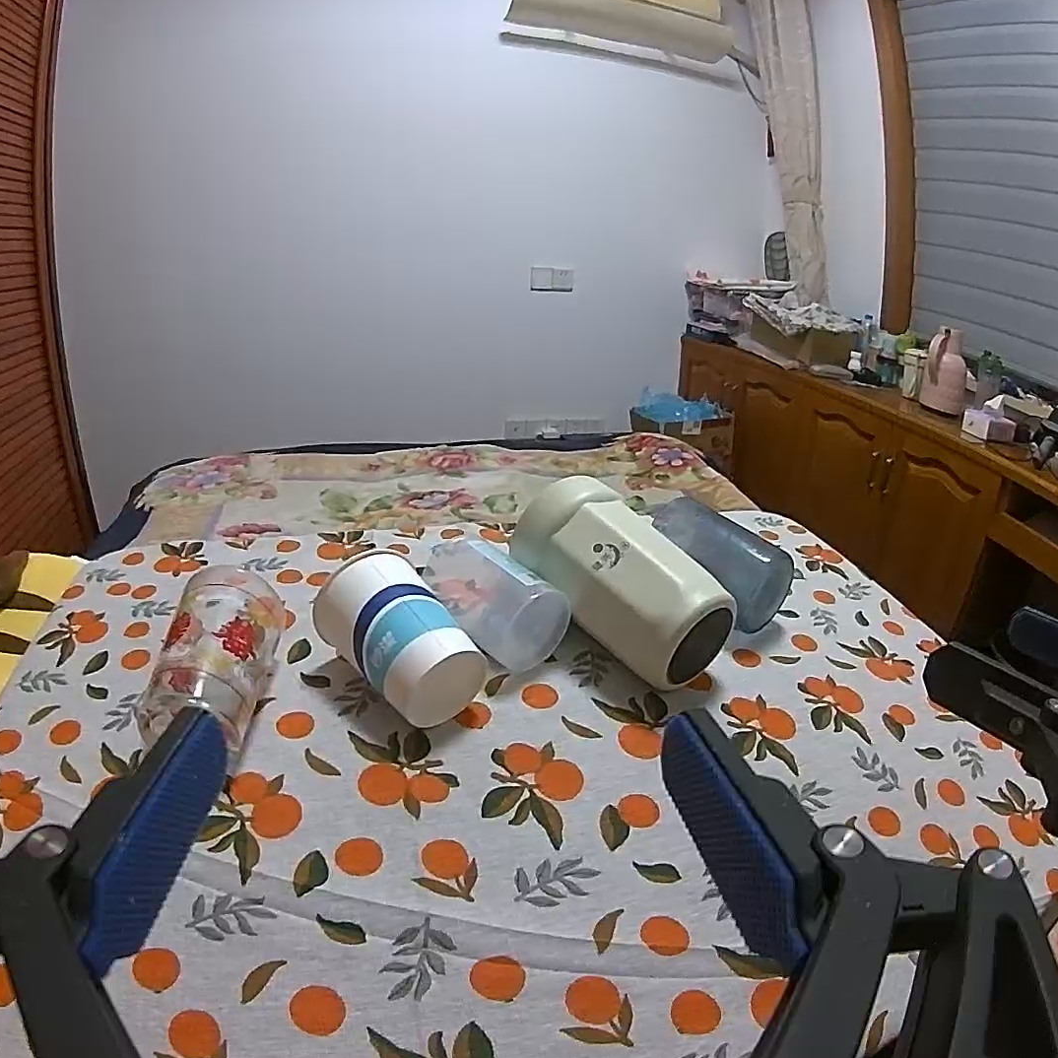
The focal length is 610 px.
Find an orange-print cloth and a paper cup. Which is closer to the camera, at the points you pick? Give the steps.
Orange-print cloth: pixel (470, 929), depth ~ 20.5 cm
Paper cup: pixel (377, 613), depth ~ 31.1 cm
Compare the depths: 20.5 < 31.1
Closer to the camera: orange-print cloth
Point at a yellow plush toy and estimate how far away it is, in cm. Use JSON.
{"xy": [5, 609], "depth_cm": 52.9}
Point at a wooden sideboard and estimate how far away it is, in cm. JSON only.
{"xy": [935, 511], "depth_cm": 114.5}
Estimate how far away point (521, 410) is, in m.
2.349
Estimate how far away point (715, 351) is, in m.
2.068
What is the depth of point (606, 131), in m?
1.857
